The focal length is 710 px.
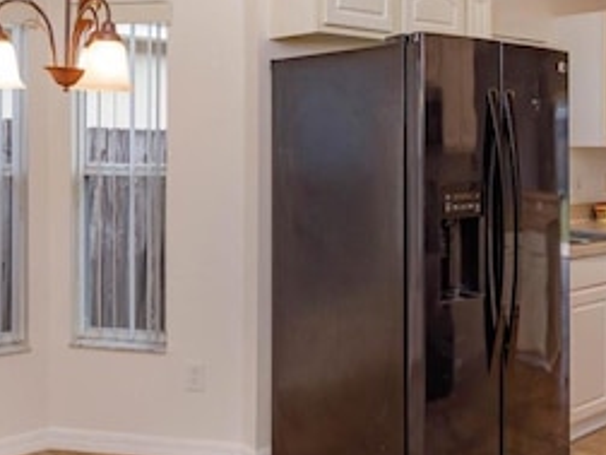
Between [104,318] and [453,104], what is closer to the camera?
[453,104]

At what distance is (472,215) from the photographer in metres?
2.63

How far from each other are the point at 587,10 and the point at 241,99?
118 inches

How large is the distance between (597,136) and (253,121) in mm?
2389

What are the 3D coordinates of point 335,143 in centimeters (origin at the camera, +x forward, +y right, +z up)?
(276, 11, 33)

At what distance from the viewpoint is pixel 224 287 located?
3155mm

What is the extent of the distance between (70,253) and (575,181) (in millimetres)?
3326

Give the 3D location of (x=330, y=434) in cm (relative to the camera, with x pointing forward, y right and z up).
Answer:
(291, 9, -80)

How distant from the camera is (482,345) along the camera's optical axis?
2714 mm

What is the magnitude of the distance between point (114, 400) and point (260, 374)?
701 millimetres

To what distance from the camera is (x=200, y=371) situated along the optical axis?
3204 millimetres

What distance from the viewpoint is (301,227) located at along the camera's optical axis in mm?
2959

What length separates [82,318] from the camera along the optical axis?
3.23 metres

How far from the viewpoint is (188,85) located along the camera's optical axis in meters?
3.07

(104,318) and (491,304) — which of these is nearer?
(491,304)

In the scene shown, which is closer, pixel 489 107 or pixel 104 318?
pixel 489 107

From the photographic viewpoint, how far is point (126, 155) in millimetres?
3135

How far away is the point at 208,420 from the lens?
10.6 ft

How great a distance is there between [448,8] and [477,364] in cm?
163

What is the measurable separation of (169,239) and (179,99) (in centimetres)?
63

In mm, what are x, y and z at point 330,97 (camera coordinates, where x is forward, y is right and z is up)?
(2758, 96, 513)
